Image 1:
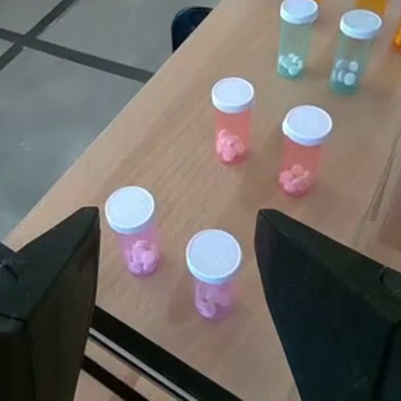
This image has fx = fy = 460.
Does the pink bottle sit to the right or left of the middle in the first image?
right
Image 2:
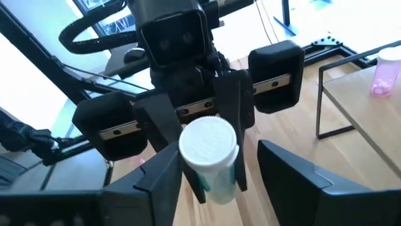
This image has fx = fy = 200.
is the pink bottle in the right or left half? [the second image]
right
